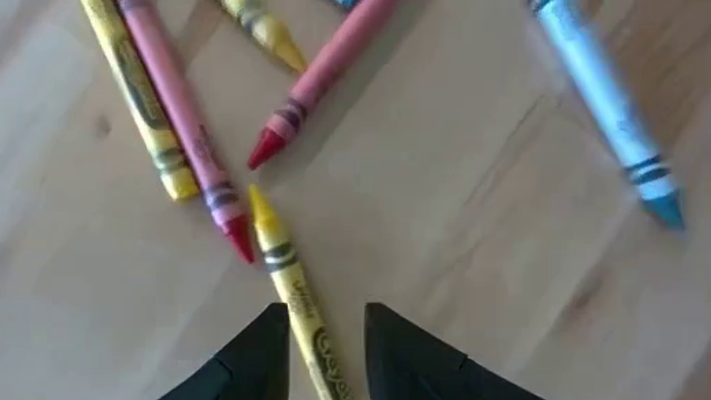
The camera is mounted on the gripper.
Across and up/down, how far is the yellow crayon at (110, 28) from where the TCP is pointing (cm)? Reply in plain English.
The move is 6 centimetres to the left and 7 centimetres up.
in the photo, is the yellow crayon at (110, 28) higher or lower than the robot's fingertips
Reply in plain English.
The yellow crayon at (110, 28) is higher in the photo.
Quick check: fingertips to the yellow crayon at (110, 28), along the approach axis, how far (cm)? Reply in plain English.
That'd be 4 centimetres.
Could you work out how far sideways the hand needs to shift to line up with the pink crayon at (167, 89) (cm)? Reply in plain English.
Just about 4 centimetres to the left.
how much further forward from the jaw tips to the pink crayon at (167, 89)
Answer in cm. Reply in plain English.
4 centimetres along the approach axis.
